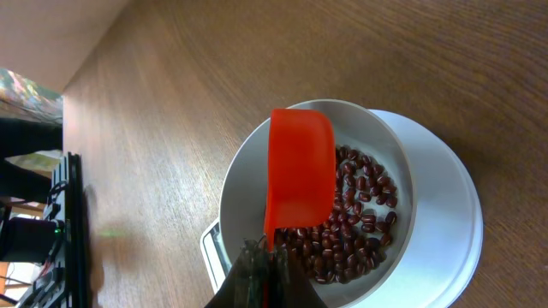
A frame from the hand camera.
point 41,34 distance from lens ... 716 mm.
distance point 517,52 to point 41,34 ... 962 mm.
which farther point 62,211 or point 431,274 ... Point 62,211.
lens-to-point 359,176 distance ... 183 mm.
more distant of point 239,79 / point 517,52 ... Point 239,79.
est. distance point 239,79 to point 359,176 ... 237 mm.
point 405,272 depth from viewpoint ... 156 mm.
